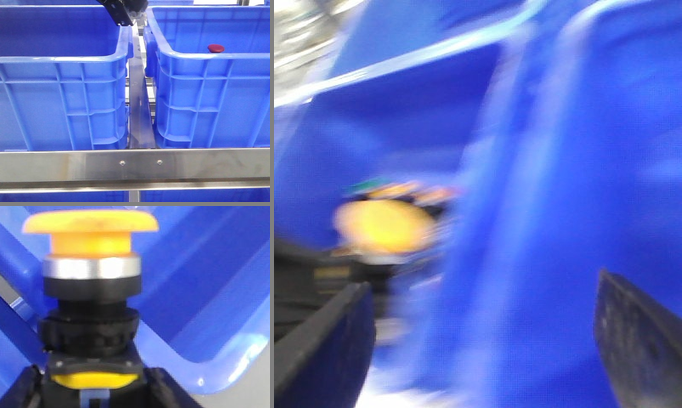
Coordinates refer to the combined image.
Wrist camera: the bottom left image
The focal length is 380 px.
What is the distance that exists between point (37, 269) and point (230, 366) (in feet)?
0.371

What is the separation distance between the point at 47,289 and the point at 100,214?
0.026m

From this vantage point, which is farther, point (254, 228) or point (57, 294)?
point (254, 228)

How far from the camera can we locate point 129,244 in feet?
0.361

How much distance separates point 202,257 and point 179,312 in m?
0.073

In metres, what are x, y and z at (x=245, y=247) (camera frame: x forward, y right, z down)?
(0.445, 0.123, -0.068)

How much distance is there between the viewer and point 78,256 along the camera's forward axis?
0.103 metres

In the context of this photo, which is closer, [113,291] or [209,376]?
[113,291]

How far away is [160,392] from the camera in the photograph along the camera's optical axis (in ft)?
0.337

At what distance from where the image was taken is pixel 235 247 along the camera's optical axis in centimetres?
44.1

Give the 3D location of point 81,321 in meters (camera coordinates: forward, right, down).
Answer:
(0.103, -0.015, 0.004)

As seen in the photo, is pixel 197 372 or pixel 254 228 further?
pixel 254 228

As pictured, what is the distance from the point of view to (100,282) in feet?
0.335

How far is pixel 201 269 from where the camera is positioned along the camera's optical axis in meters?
0.420

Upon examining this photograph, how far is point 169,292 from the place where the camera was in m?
0.401

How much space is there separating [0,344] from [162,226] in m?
0.297

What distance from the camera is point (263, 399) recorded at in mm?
1340
